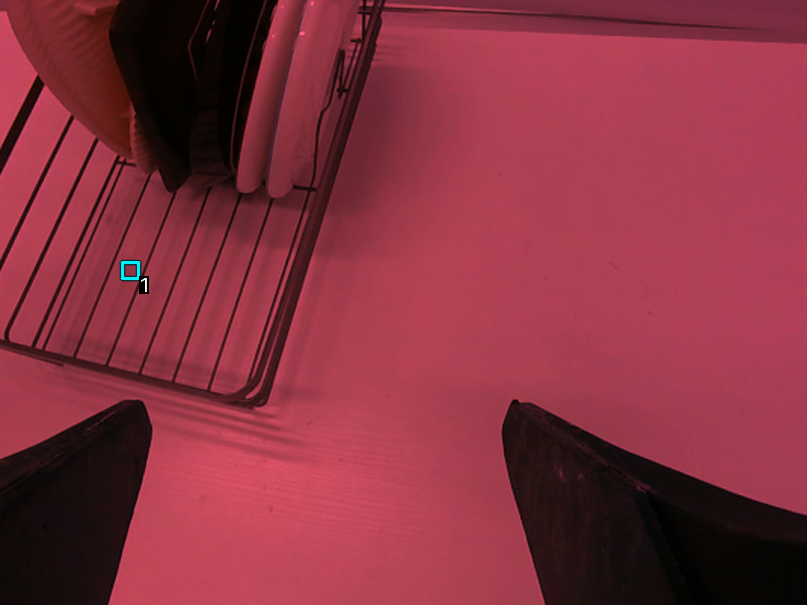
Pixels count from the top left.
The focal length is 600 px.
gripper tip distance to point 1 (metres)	0.42
